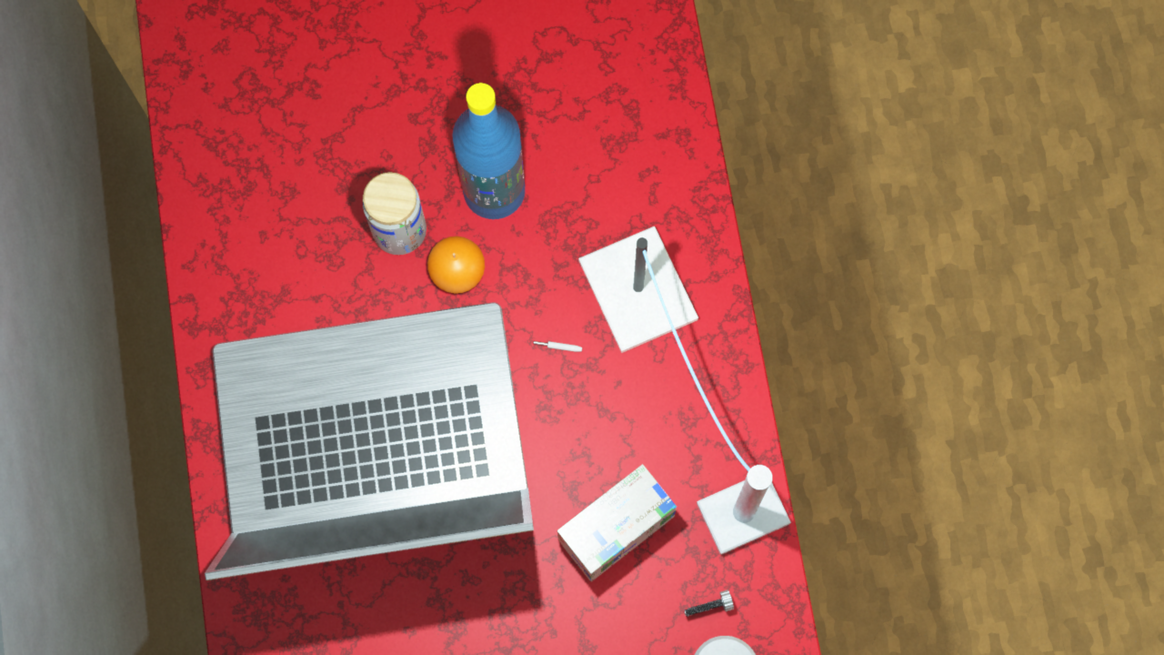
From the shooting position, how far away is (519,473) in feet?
7.31

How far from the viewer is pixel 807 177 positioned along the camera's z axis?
3.25 metres

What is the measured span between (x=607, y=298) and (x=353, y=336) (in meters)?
0.30

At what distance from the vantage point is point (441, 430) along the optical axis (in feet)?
7.35

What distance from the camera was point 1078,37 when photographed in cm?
332.0

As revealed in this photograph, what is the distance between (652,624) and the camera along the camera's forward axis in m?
2.19

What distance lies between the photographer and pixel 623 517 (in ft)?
7.07

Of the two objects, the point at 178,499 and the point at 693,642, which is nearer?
the point at 693,642

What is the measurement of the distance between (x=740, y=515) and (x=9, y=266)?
84.4 cm

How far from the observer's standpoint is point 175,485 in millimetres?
2735

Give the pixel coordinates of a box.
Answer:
[617,522]

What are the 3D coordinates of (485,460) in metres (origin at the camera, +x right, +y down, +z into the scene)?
(-0.113, 0.155, 2.233)

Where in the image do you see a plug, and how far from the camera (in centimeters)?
(559, 346), 227.3 centimeters

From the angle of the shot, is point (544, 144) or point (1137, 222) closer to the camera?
point (544, 144)

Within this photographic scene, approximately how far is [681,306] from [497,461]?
287mm

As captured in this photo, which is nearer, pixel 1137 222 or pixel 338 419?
pixel 338 419

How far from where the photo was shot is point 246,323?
229.0cm

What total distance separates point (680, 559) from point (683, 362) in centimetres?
23.5

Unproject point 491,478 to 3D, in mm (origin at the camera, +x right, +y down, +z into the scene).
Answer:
(-105, 176, 2227)
